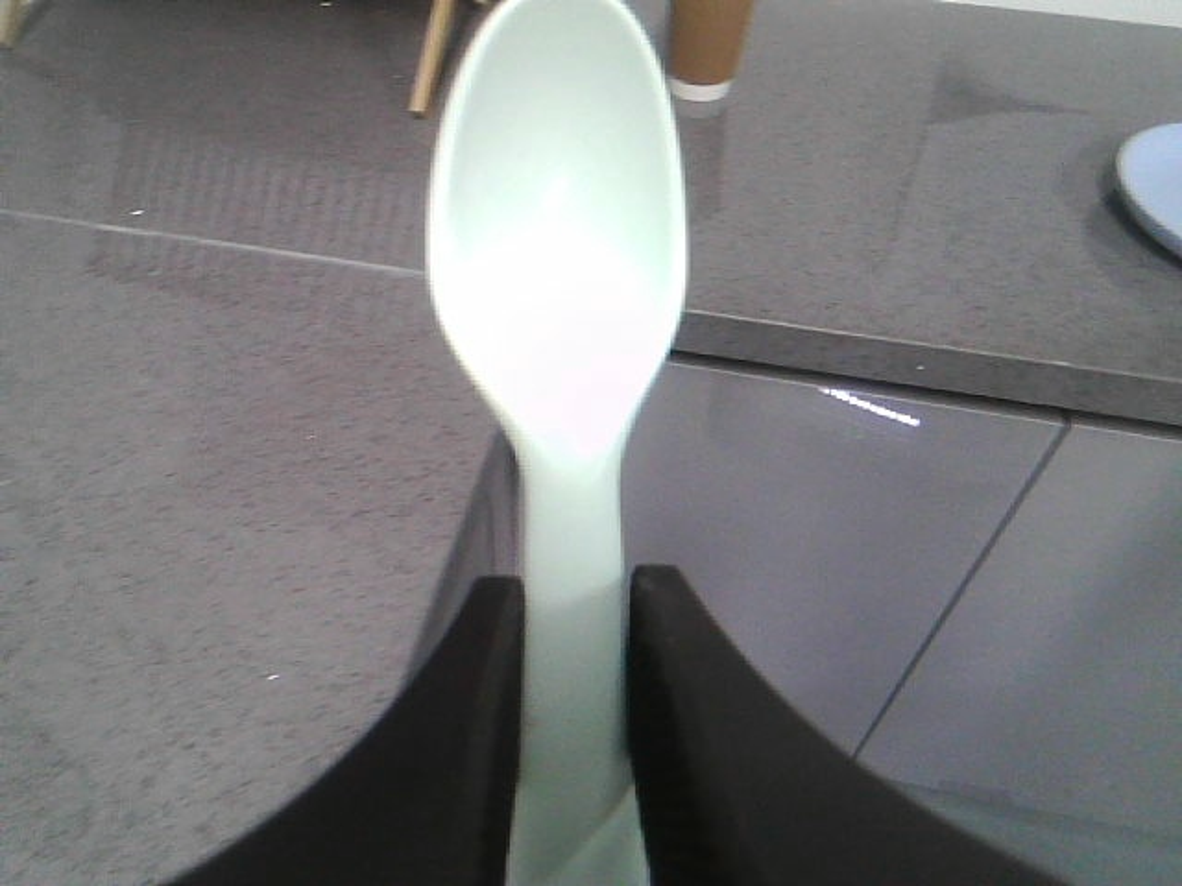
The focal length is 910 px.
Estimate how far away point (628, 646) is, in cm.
11.3
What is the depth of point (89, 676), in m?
0.451
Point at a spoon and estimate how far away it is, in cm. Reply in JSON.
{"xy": [556, 207], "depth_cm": 14.9}
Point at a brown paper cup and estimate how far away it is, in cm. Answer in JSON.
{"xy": [708, 32], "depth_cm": 81.0}
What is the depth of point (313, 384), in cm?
59.8
